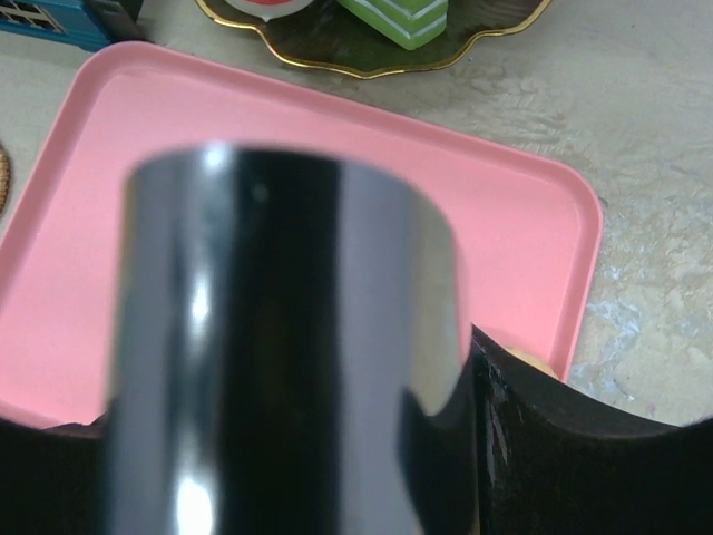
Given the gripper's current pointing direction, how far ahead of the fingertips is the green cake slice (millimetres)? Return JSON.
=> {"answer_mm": 176}
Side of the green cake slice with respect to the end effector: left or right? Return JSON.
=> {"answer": "right"}
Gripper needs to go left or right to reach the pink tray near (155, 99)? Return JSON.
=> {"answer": "left"}
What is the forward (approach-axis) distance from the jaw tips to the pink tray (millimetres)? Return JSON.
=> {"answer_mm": 173}
